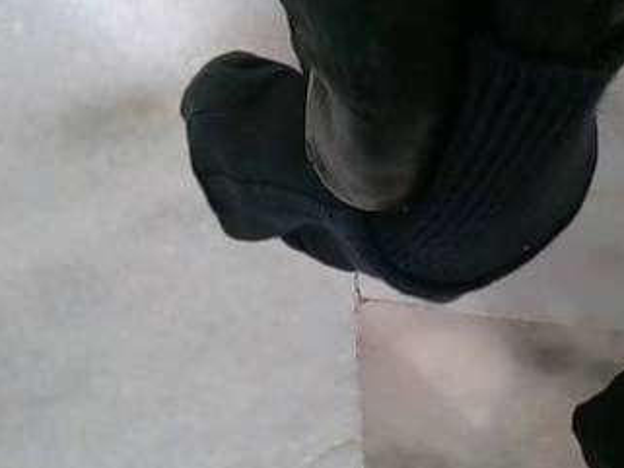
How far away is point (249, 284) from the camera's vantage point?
0.644 metres

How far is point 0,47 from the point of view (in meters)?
0.624

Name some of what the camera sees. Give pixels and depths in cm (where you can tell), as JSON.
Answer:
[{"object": "dark knitted cloth", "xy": [428, 204]}, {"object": "marble floor", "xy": [59, 253], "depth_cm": 64.6}]

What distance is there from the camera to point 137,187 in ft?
2.091

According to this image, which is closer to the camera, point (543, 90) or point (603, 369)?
point (543, 90)

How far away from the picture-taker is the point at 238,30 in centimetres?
61.8

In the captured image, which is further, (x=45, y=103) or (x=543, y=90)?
(x=45, y=103)

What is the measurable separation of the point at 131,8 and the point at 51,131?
0.366 ft

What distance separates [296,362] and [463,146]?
1.926 ft

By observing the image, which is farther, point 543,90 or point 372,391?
point 372,391

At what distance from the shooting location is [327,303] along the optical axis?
644 millimetres

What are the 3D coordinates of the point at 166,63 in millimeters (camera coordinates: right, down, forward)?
(-109, -131, 623)

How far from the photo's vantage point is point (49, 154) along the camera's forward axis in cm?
63.5

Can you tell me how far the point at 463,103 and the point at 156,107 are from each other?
57.9 centimetres

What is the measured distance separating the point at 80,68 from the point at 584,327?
453 mm

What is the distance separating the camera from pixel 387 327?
0.644m

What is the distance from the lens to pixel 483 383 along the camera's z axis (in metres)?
0.651

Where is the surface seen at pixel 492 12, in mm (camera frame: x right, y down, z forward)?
(15, -18, 63)
